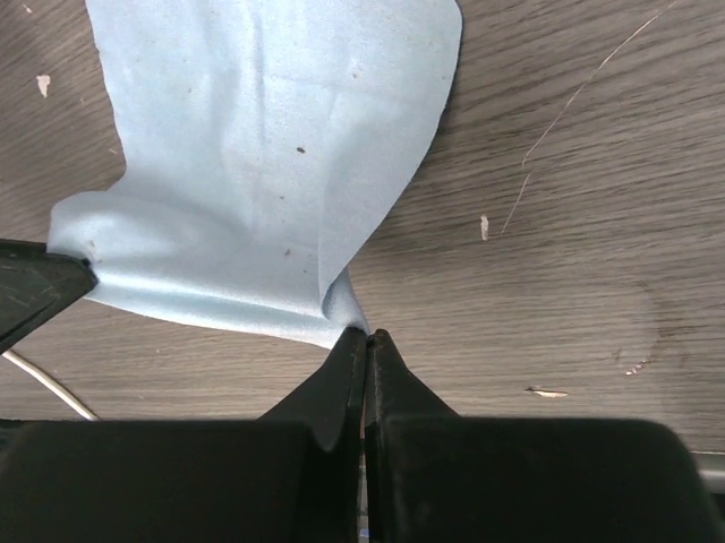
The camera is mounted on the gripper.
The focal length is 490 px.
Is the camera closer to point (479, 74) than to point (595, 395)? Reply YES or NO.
YES.
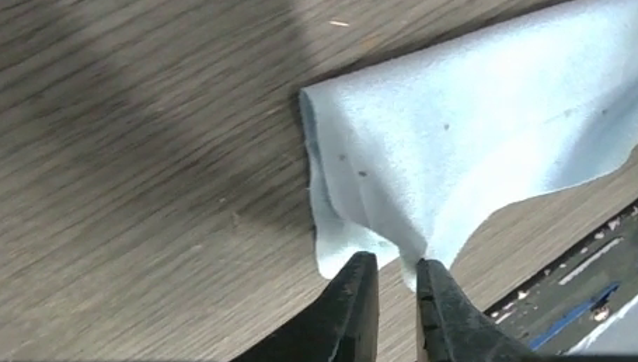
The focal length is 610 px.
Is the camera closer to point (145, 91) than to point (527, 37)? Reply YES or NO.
YES.
